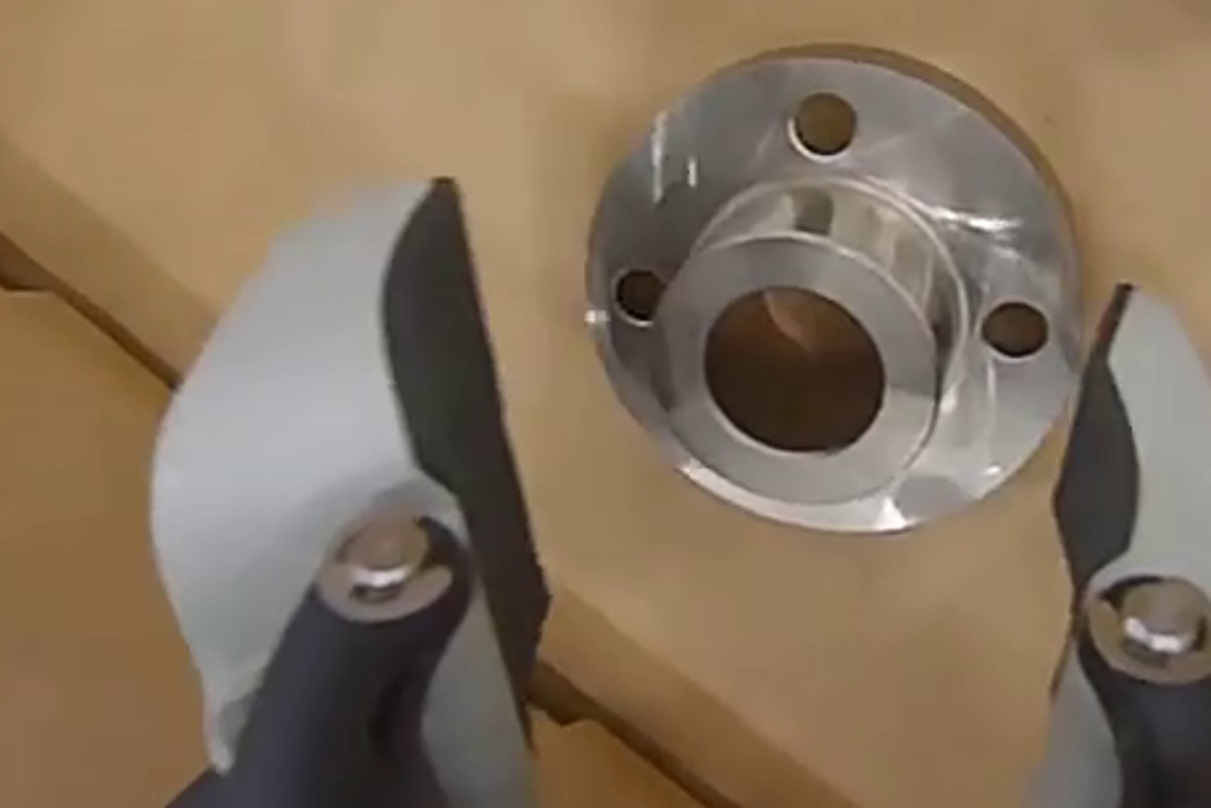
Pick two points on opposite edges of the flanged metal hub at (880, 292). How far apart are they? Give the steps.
Physical size ≈ 5.2 cm
Edge pixels: (588, 292), (1078, 292)
Size in pixels = 1078 − 588 = 490 px
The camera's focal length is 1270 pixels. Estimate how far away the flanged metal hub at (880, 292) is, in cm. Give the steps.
Depth = focal length × physical size / size in pixels = 1270 × 5.2 / 490 = 13.5 cm
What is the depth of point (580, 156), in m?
0.147
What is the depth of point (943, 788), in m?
0.169
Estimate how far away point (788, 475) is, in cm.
13.9
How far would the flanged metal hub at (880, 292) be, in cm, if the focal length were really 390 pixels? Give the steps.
Depth = focal length × physical size / size in pixels = 390 × 5.2 / 490 = 4.1 cm
